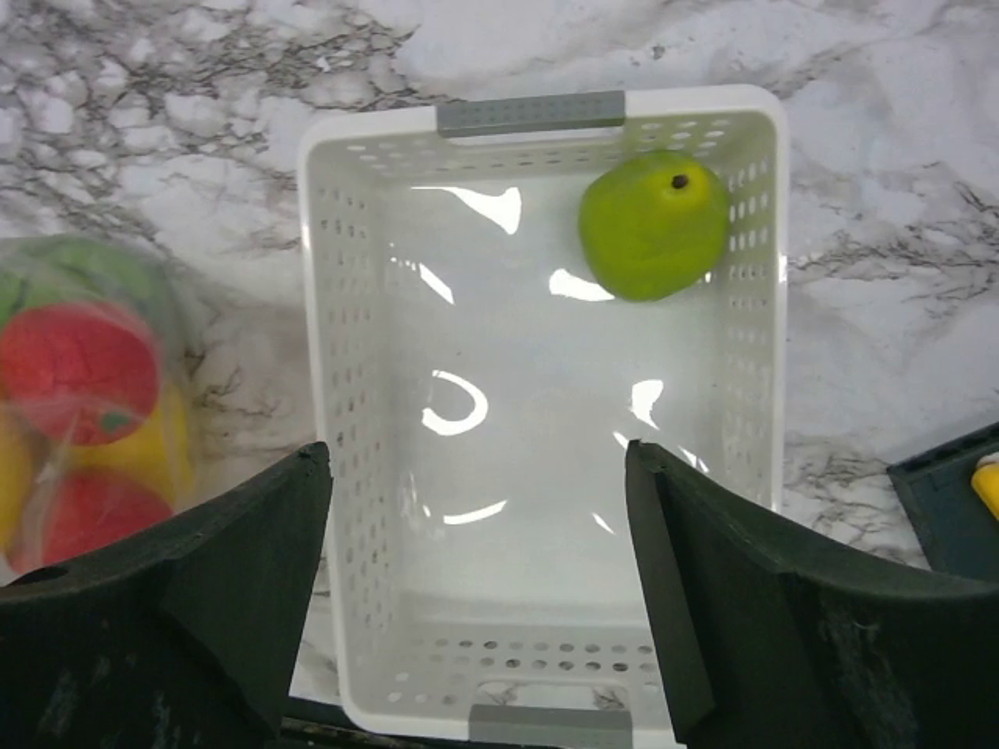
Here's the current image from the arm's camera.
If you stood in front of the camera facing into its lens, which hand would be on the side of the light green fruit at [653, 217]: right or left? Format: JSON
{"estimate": "left"}

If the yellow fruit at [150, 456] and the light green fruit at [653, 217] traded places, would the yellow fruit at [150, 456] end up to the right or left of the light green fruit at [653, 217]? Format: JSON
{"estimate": "right"}

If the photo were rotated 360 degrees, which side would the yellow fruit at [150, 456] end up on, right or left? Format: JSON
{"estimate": "left"}

